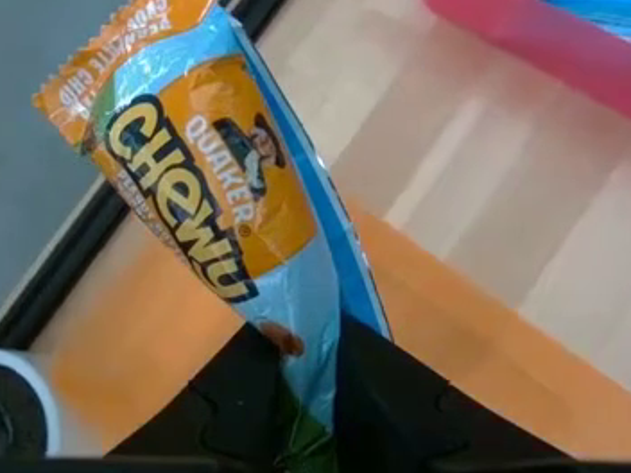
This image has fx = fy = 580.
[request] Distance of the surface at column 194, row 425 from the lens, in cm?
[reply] About 6.1 centimeters from the camera.
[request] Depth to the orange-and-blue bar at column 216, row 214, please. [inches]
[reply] It's roughly 3.2 inches from the lens.
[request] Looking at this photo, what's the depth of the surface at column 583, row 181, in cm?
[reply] It's roughly 37.8 centimeters from the lens.
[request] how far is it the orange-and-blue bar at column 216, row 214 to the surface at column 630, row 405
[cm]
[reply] That's roughly 33.5 centimeters.
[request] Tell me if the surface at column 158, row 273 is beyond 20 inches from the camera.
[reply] No
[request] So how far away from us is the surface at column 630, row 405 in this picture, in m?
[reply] About 0.345 meters.
